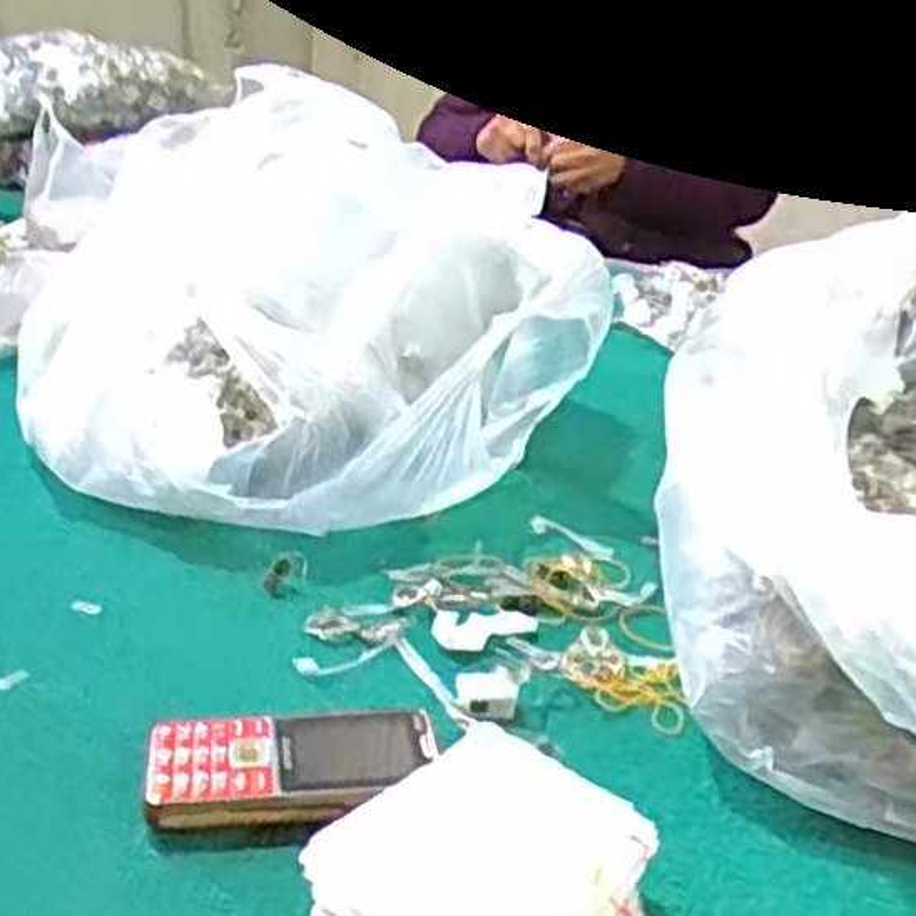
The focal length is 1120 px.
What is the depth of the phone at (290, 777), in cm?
48.1
